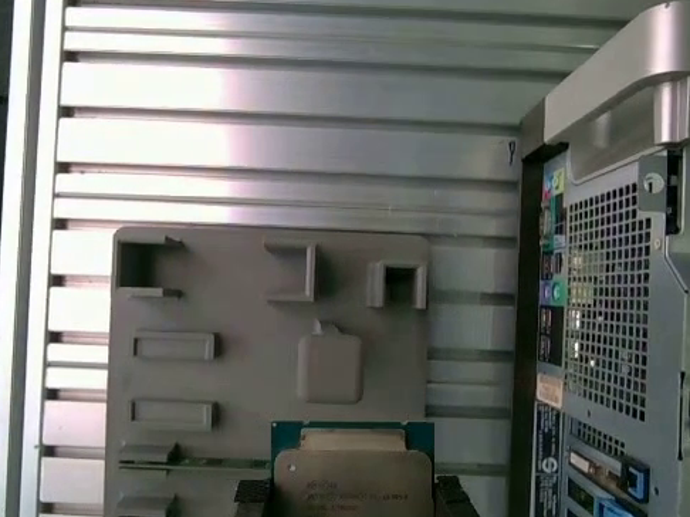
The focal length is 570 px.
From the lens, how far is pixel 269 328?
0.383 meters

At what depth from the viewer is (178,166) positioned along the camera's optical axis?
1.293ft

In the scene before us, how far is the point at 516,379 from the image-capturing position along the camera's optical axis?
378 mm

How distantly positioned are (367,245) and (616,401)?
18.1 centimetres

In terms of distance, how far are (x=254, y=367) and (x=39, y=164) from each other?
0.209 meters

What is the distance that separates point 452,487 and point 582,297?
208mm

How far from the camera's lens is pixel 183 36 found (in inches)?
15.74

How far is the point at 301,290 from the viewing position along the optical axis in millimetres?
385

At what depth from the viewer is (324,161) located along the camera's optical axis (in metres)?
0.399

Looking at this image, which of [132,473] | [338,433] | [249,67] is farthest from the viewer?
[249,67]

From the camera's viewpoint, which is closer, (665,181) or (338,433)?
(338,433)

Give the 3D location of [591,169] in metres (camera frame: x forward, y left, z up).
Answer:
(0.319, -0.136, 0.049)

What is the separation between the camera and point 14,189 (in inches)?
15.20

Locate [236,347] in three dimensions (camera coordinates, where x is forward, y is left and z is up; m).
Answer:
(0.380, 0.074, -0.061)

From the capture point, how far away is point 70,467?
37.7cm

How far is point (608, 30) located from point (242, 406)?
0.369m

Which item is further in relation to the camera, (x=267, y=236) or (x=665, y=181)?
(x=267, y=236)

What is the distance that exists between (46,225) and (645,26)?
0.372 meters

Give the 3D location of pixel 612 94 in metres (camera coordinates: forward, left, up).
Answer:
(0.268, -0.124, 0.076)

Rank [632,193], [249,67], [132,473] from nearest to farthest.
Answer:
[632,193], [132,473], [249,67]

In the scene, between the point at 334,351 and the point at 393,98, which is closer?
the point at 334,351

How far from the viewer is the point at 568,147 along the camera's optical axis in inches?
13.76

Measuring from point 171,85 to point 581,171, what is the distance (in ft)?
0.906
